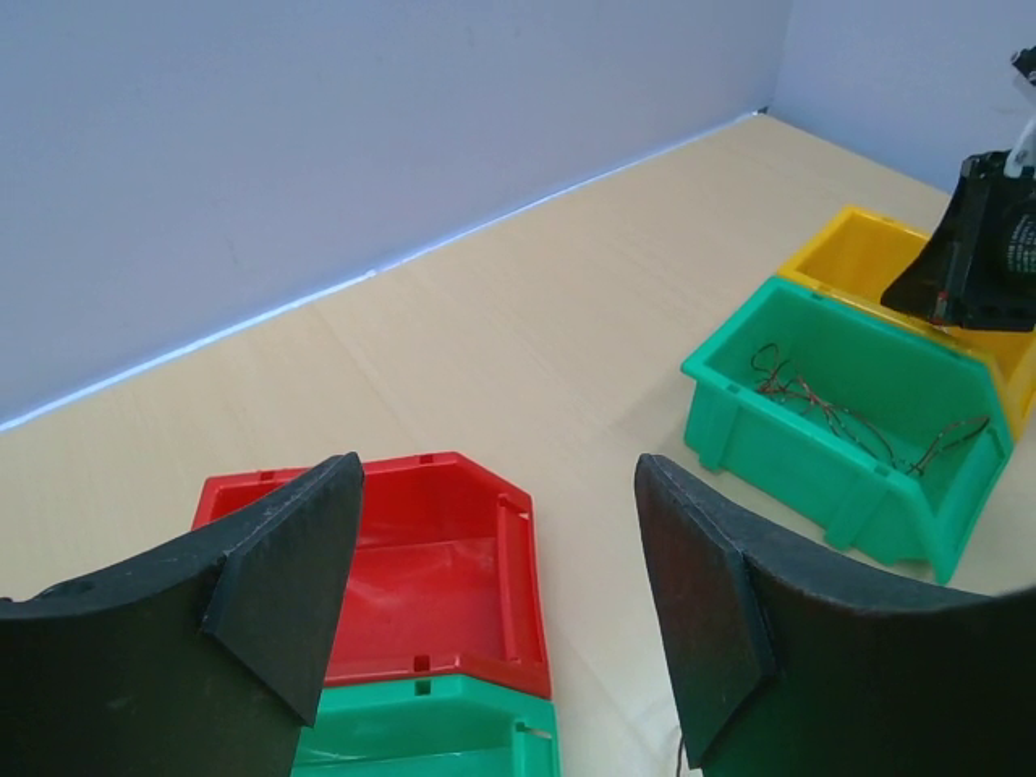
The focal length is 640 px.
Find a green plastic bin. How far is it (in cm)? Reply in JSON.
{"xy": [908, 384], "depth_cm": 40.7}
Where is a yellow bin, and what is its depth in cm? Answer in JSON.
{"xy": [861, 251], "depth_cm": 49.9}
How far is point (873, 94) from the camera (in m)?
0.695
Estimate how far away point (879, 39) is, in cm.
66.5
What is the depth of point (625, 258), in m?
0.590
